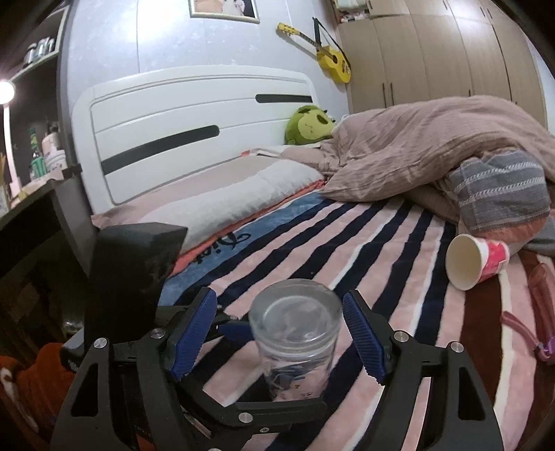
Depth to point (331, 207), please. Measure in m.
Answer:
Point (331, 207) appears at a camera distance of 0.55 metres.
Depth to point (153, 133), please. Measure in m.
Answer:
Point (153, 133) appears at a camera distance of 0.63 metres.
Depth to point (112, 308), please. Measure in m.
Answer:
Point (112, 308) appears at a camera distance of 0.07 metres.
Depth to point (231, 402), please. Measure in m.
Answer:
Point (231, 402) appears at a camera distance of 0.18 metres.
Depth to point (218, 227), please. Measure in m.
Answer:
Point (218, 227) appears at a camera distance of 0.44 metres.
